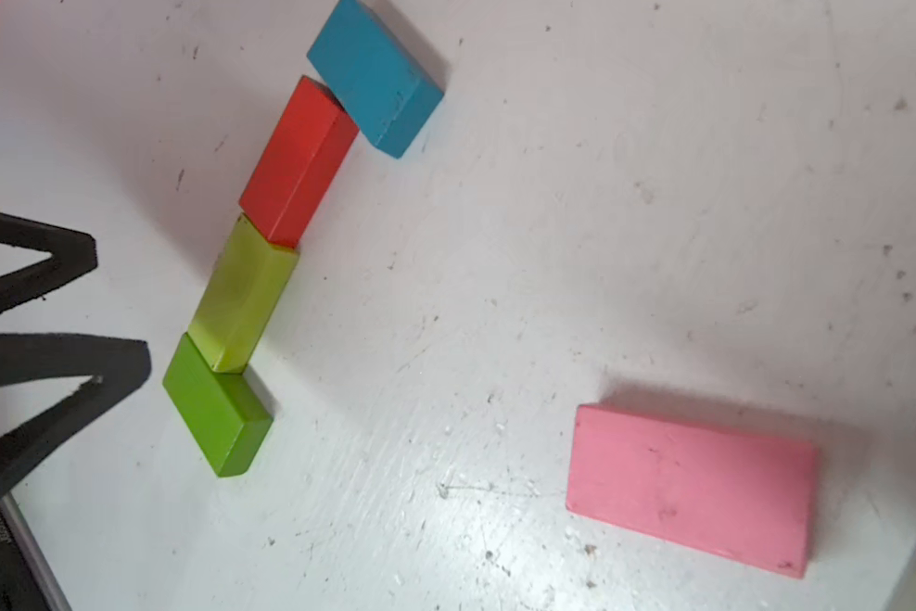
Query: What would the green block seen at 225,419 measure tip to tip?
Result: 6.5 cm
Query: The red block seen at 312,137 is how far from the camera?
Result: 25.2 cm
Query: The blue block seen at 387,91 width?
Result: 3.2 cm
